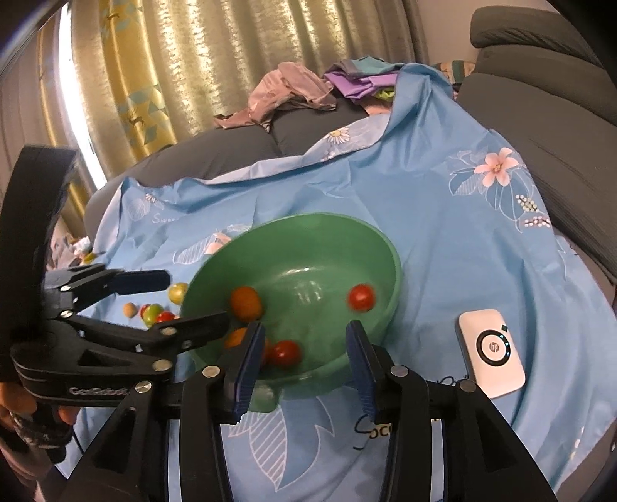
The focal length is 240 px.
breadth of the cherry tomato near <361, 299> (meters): 0.029
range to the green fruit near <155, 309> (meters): 0.288
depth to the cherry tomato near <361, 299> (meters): 0.230
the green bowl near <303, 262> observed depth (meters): 0.299
